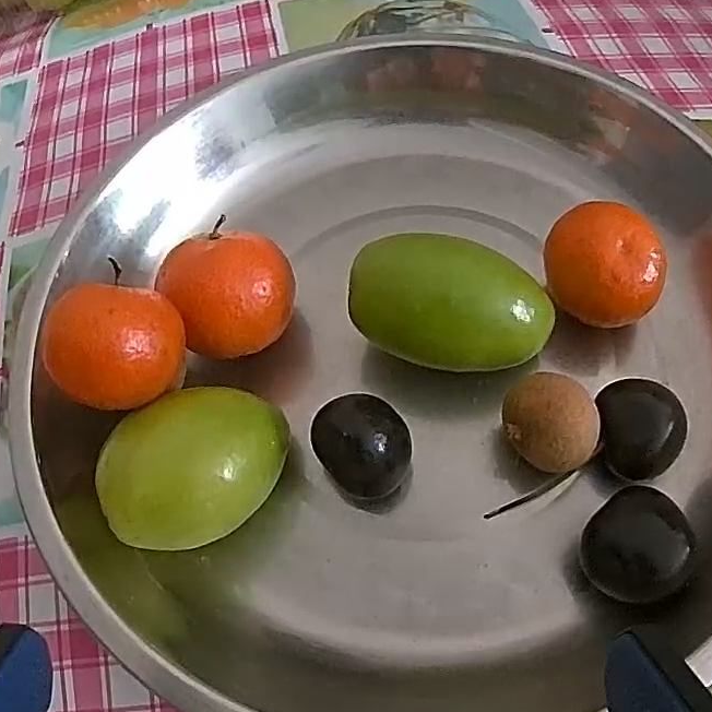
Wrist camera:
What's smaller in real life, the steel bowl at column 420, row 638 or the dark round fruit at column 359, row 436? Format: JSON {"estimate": "dark round fruit"}
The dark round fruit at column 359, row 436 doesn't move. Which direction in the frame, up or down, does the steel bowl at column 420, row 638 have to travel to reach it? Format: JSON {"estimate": "up"}
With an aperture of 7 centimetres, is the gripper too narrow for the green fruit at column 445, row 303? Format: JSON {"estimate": false}
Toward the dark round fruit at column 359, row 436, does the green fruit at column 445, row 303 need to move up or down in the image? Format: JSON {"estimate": "down"}
